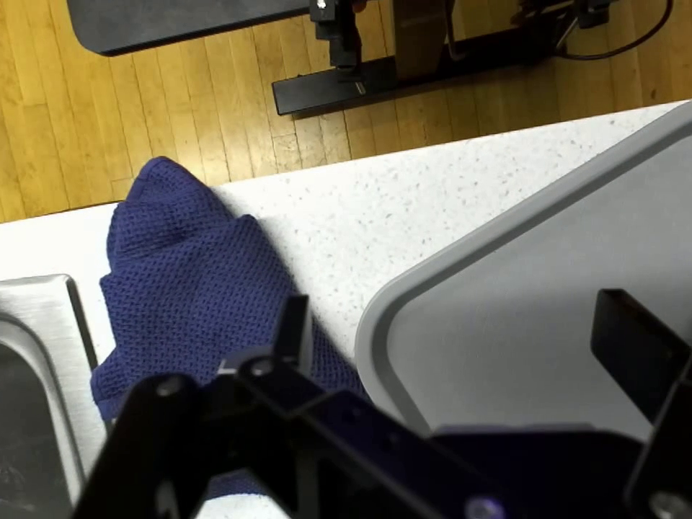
- Does point (x=690, y=45) appear closer to the camera than point (x=229, y=388) in this picture?
= no
- Length of the straight line joining point (x=287, y=62) and point (x=640, y=378), in cm? Digits only.
= 118.9
- in the picture how much farther away point (x=325, y=114) is than point (x=439, y=161)
Measure in cm. Digits only.
= 86.2
- Estimate how far point (x=325, y=114) lies from point (x=551, y=79) in the physical scene. Measure in cm. Digits only.
= 50.5
- i need the depth for point (x=287, y=62)
Measure in cm. Digits only.
= 120.0
